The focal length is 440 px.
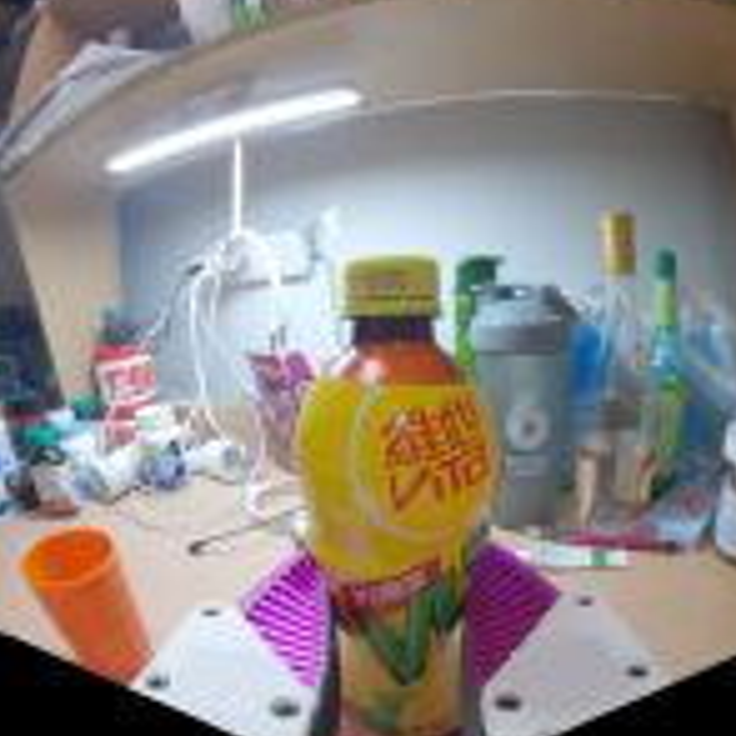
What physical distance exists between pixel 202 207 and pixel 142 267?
0.684 feet

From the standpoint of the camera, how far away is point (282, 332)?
45.3cm

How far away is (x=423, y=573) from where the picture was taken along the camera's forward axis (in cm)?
9.7

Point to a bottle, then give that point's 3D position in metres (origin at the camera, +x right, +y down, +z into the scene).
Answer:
[398,493], at (0.006, 0.027, 0.090)

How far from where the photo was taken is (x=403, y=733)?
0.11m

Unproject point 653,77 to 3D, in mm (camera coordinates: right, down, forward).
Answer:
(316, -331, 326)

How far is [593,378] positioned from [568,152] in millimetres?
402

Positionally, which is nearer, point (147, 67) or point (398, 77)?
point (147, 67)

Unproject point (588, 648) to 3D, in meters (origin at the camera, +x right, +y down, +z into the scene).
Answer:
(0.044, 0.059, 0.068)

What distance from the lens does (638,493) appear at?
0.32 m

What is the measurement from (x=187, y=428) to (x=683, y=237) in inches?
32.23

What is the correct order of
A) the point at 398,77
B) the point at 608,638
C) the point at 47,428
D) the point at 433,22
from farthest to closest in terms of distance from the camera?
the point at 47,428 > the point at 398,77 > the point at 433,22 > the point at 608,638

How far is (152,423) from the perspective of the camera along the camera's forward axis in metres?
0.49

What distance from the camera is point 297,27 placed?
0.27 metres

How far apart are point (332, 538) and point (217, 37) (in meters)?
0.38

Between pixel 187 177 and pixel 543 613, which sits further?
pixel 187 177

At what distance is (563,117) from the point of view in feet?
1.75

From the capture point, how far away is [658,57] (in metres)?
0.28

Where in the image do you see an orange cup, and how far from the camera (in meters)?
[87, 598], 0.182 meters
